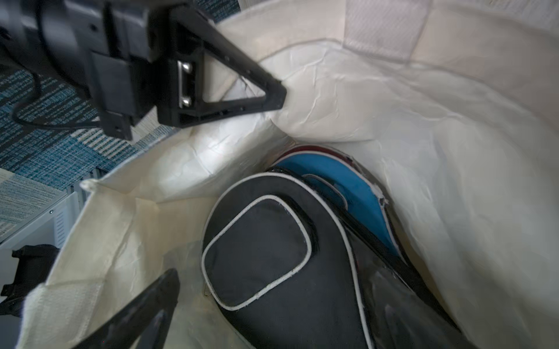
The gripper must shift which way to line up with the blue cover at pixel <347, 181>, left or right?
With the gripper as reference, the blue cover at pixel <347, 181> sits to the right.
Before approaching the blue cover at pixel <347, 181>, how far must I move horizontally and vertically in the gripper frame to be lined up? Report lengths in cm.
In gripper coordinates, pointing the fingers straight at the blue cover at pixel <347, 181> calls for a shift of 8.6cm right and 2.9cm down.
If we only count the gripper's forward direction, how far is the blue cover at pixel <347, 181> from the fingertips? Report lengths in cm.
In the pointing direction, the distance still to close between the jaws and the blue cover at pixel <347, 181> is 15.1cm.
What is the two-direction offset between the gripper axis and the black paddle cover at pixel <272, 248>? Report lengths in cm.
To center the black paddle cover at pixel <272, 248> on the tool axis, the gripper moves 0.5cm left and 8.6cm down.
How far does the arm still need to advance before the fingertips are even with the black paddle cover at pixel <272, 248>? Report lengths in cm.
The fingertips would draw even with the black paddle cover at pixel <272, 248> after a forward move of 10.4cm.
